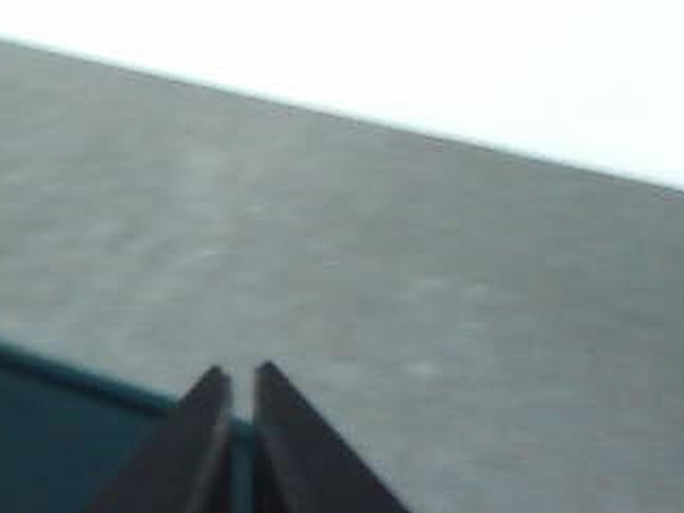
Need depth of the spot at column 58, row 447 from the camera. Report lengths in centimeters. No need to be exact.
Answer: 45 cm
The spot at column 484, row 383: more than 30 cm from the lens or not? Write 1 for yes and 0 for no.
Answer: 1
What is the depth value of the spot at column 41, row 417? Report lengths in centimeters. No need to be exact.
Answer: 46 cm
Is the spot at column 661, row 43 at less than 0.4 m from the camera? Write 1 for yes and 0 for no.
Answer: 0
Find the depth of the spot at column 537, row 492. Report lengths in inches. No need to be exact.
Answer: 19 in
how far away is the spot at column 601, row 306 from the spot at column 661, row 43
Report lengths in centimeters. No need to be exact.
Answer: 20 cm
